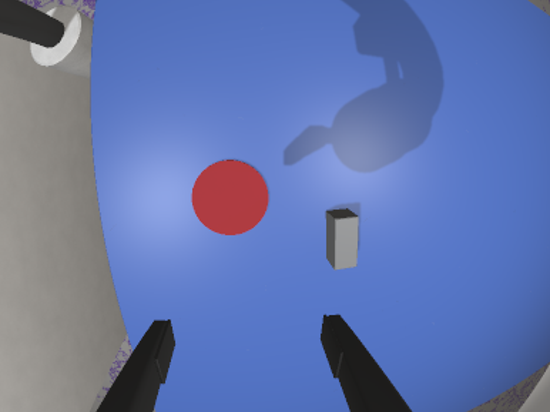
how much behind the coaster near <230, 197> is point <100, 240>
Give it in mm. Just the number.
543
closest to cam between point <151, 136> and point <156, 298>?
point <151, 136>
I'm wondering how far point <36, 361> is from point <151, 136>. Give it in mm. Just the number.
639
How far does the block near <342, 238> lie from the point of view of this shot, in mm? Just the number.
335
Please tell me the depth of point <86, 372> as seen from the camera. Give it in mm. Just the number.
651
